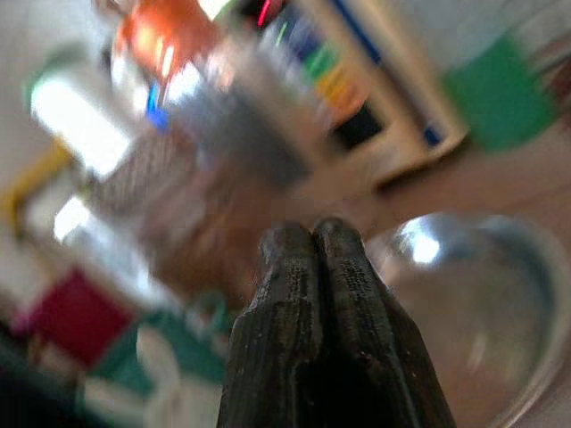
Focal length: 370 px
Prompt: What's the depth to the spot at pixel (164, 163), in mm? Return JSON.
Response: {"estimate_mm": 291}

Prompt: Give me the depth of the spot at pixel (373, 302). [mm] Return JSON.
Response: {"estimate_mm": 65}

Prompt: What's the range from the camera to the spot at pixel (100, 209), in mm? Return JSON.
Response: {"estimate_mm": 338}

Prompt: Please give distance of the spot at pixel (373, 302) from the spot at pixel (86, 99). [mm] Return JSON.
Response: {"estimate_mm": 514}

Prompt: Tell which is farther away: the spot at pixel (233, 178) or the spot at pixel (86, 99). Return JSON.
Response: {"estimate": "spot at pixel (86, 99)"}

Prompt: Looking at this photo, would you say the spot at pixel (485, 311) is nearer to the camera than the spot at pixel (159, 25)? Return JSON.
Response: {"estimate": true}

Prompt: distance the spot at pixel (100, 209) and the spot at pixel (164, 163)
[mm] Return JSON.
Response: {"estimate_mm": 97}

